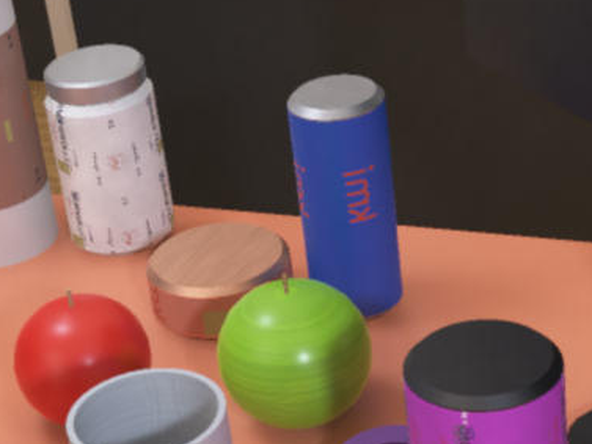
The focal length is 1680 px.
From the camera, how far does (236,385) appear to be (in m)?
0.851

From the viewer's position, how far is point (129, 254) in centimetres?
106.5

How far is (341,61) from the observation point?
4.631ft

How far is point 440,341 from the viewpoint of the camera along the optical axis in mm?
713

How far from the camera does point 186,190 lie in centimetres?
153.8

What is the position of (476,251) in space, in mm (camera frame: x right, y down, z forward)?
(108, 18, 1020)

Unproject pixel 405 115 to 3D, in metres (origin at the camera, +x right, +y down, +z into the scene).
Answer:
(0.091, -0.089, 1.414)

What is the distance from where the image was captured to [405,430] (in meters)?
0.835

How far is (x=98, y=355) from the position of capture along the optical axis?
0.862 metres

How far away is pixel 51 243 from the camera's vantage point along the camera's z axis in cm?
108.8

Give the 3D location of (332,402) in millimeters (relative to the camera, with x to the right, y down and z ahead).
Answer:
(18, 91, 847)

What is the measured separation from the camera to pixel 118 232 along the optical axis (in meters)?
1.050
